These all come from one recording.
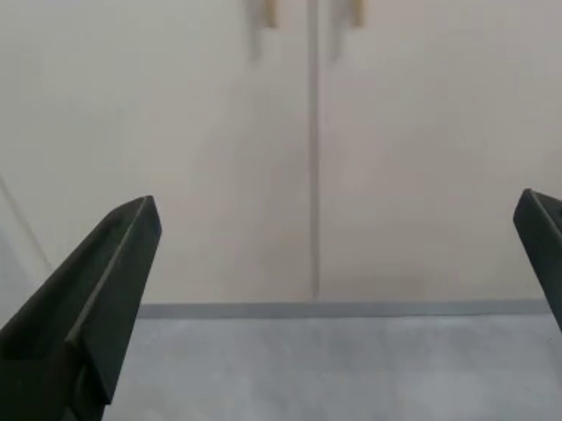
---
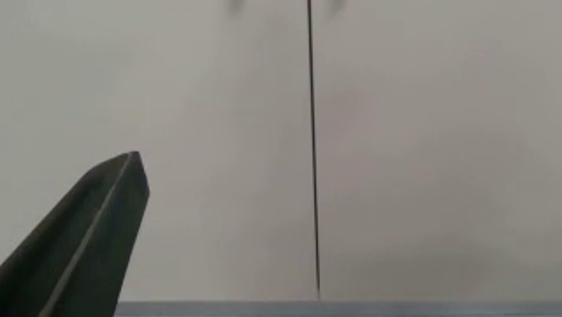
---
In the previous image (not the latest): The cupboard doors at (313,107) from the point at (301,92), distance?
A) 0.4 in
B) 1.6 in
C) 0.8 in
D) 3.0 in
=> C) 0.8 in
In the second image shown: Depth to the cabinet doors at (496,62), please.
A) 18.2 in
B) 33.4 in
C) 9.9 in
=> A) 18.2 in
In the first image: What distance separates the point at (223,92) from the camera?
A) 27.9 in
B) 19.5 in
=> B) 19.5 in
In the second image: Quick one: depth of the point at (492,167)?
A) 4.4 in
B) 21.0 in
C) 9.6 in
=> B) 21.0 in
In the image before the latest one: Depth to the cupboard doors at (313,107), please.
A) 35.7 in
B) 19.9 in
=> B) 19.9 in
